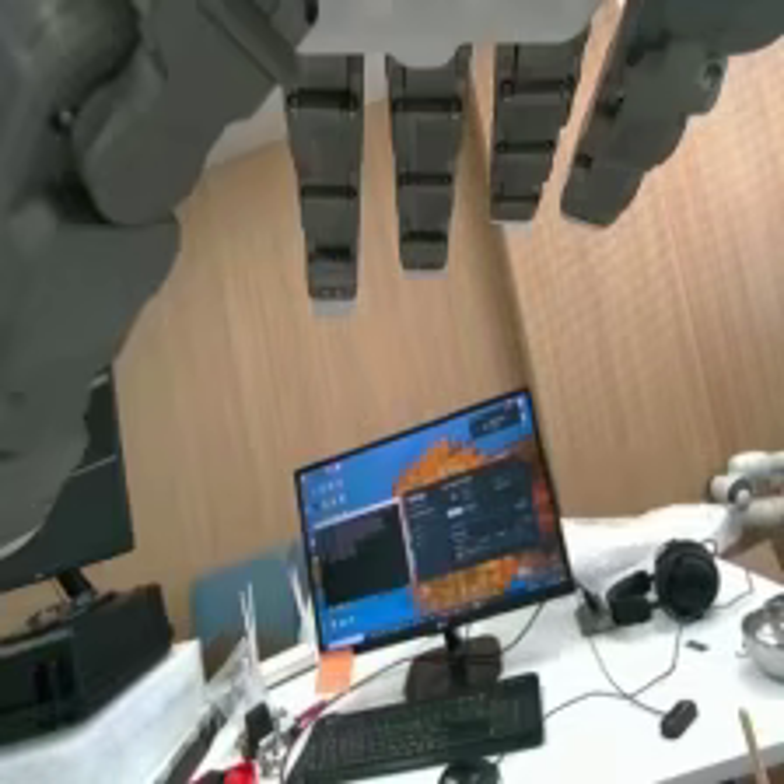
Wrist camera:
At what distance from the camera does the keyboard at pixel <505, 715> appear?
788 mm

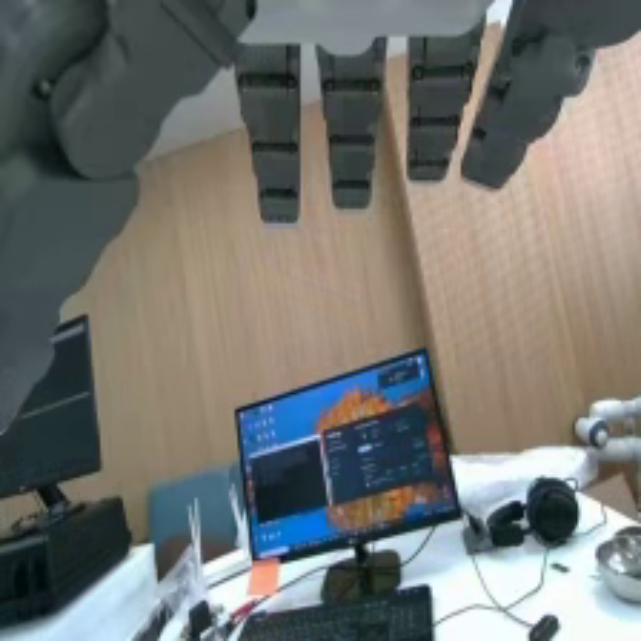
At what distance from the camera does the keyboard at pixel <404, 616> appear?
794 mm

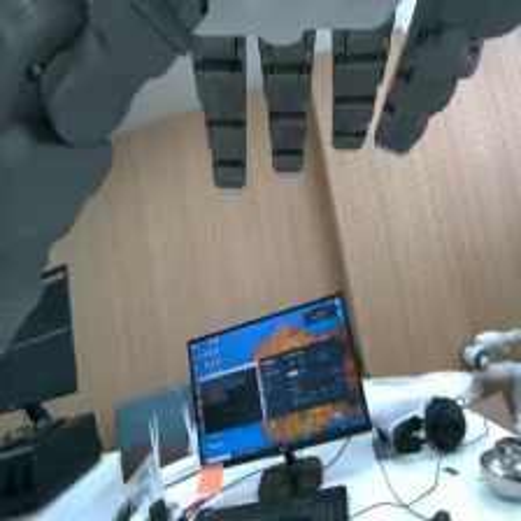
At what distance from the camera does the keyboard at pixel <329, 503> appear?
819 mm

